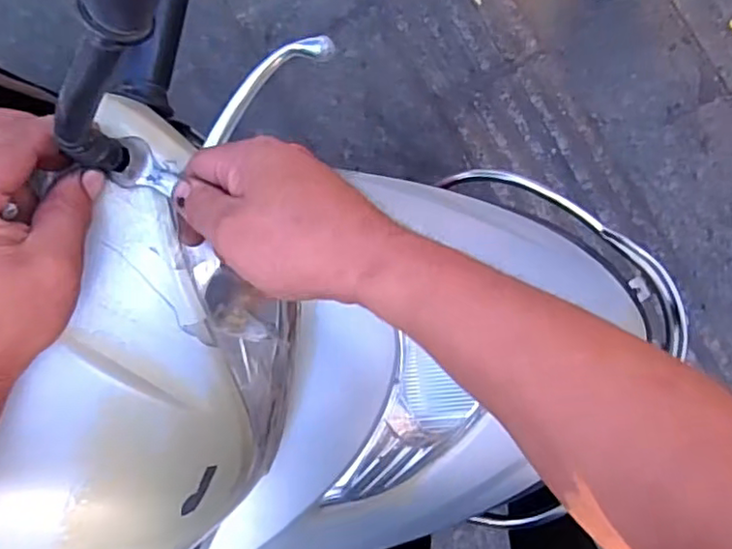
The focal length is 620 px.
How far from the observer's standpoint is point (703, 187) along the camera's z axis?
4.646ft

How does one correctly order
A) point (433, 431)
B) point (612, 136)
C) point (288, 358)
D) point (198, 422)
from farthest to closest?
point (612, 136)
point (433, 431)
point (288, 358)
point (198, 422)

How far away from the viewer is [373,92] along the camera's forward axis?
4.842 feet

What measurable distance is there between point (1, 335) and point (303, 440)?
320mm

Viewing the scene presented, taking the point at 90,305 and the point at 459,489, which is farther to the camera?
the point at 459,489

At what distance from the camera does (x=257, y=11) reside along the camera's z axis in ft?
5.014

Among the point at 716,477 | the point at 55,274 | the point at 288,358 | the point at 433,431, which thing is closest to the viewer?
the point at 716,477

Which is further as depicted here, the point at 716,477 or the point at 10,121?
the point at 10,121

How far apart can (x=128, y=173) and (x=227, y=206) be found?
0.303ft

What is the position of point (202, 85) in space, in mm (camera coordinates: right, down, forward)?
(-410, -479, 1580)

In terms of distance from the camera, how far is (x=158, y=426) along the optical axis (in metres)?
0.415

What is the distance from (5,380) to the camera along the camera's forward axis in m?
0.329

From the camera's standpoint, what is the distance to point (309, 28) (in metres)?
1.502

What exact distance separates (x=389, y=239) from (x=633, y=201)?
1.270m

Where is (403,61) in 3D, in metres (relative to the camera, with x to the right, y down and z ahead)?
(0.092, -0.518, 1.475)

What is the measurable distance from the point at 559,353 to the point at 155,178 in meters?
0.247

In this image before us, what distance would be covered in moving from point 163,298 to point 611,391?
267 millimetres

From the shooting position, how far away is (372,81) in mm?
1476

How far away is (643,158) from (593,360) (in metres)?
1.309

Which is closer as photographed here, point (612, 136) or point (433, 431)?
point (433, 431)

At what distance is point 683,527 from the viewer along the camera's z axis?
0.273m

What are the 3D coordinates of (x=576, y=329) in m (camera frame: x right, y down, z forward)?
(0.103, 0.027, 0.295)

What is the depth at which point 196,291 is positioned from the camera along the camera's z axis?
1.325ft
